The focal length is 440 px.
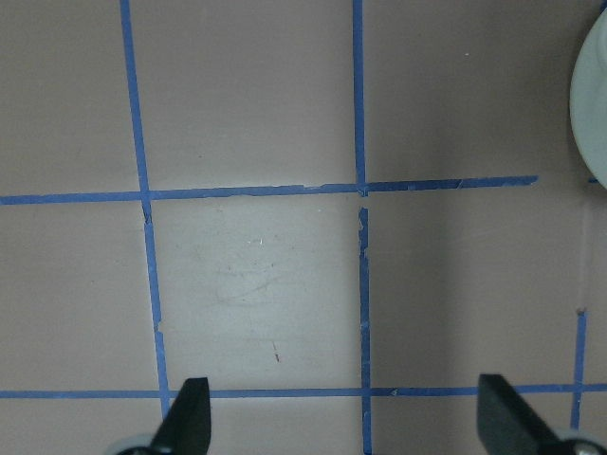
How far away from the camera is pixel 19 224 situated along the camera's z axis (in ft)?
1.643

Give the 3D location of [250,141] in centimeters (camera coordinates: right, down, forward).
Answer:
(-6.4, -8.9, 46.9)

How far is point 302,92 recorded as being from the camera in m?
0.455

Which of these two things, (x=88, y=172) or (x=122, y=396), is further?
(x=122, y=396)

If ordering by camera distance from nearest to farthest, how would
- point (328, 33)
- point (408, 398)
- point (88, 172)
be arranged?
point (328, 33), point (88, 172), point (408, 398)

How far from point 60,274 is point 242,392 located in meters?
0.253

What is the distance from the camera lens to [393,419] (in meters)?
0.532

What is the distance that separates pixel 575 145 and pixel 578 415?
316 millimetres

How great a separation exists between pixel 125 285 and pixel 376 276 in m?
0.287

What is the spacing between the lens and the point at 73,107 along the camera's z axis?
46.9cm

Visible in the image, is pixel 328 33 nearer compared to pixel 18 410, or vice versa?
pixel 328 33

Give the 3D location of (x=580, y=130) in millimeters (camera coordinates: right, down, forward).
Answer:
(263, -94, 432)

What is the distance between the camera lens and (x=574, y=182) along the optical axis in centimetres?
46.2

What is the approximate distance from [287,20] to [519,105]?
0.813ft

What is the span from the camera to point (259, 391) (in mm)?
530

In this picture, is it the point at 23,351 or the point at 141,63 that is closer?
the point at 141,63

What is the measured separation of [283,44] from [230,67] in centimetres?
5.8

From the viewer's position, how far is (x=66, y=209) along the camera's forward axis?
1.622ft

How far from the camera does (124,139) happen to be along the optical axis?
0.475m

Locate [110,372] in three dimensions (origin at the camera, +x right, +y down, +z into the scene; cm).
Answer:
(-24.2, 17.6, 53.5)

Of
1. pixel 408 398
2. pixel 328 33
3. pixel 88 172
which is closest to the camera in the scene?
pixel 328 33

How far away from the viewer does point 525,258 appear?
0.483 meters

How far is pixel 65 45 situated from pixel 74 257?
22.9cm
